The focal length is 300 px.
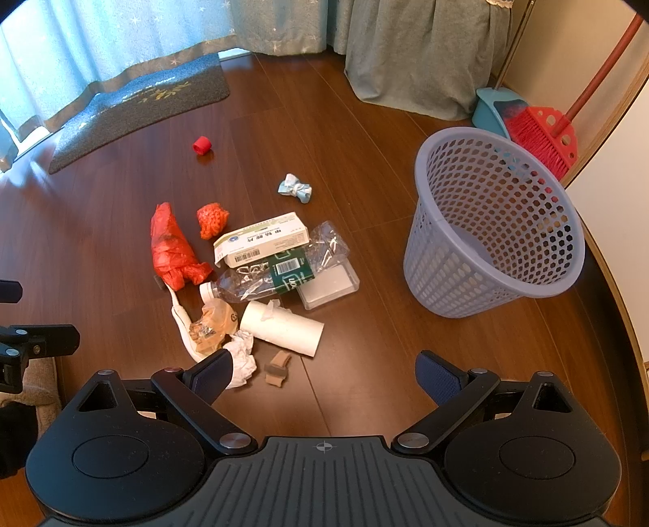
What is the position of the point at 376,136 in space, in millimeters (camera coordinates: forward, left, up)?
(596, -146, 326)

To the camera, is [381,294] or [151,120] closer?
[381,294]

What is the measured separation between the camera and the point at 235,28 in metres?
0.572

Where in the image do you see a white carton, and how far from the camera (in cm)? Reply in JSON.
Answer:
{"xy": [264, 239], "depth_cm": 43.2}

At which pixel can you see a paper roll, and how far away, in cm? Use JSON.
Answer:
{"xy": [281, 328], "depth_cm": 40.7}

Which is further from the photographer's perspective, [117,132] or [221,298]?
[117,132]

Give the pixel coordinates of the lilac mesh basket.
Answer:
(492, 223)

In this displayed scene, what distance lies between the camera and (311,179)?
542 millimetres

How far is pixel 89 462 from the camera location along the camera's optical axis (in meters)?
0.043

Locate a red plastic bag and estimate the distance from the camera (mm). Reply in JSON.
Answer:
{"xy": [172, 247], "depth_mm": 413}

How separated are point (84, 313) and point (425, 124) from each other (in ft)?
2.656

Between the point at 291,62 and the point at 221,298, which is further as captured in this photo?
the point at 291,62

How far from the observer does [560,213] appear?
0.276 m

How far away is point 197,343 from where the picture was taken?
0.387 metres

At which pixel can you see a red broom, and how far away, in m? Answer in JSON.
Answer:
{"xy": [544, 134], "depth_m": 0.473}

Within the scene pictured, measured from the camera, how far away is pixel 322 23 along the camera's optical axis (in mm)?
565

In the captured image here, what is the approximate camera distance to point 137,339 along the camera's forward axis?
1.375 feet

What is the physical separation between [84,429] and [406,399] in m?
0.409

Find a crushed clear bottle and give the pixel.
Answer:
[276,271]

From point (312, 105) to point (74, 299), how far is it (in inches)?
25.84

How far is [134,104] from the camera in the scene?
26.15 inches

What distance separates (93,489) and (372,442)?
0.057 meters

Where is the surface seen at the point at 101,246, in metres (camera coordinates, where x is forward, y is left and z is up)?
(0.484, 0.388, 0.080)
